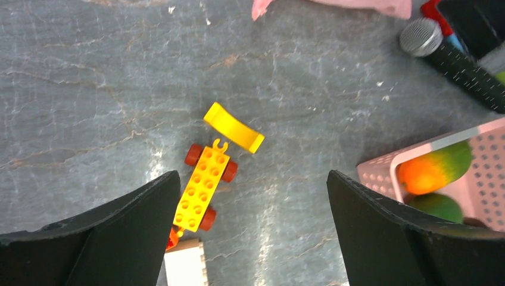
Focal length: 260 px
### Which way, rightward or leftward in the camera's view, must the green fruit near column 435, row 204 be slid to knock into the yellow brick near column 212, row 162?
Leftward.

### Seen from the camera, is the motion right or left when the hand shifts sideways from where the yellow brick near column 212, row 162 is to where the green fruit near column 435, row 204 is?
Right.

